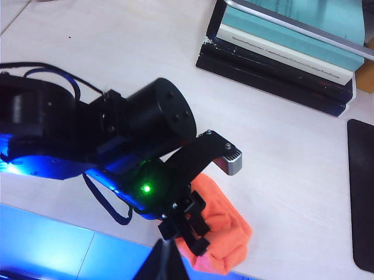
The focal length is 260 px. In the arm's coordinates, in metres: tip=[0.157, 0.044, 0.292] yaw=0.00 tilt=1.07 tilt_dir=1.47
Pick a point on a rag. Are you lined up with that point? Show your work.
Rag: pixel (219, 230)
Spot straight below the gripper: (142, 273)
Offset right in the picture ≈ 0.089 m
Offset up in the picture ≈ 0.048 m
Picture right, in the arm's axes = (cos(yaw), sin(yaw)) = (cos(0.00), sin(0.00)) = (1.000, 0.000)
Picture up, in the arm's axes = (-sin(yaw), cos(yaw)) = (0.000, 1.000)
Move = offset right × picture right + offset up × picture up = 0.089 × (1.000, 0.000) + 0.048 × (0.000, 1.000) = (0.089, 0.048) m
New position = tip + move = (0.157, 0.044) + (0.089, 0.048) = (0.246, 0.092) m
Length of the move = √(0.089² + 0.048²) = 0.101 m
Lined up (within 0.02 m)? 0.101 ≥ 0.02, so no
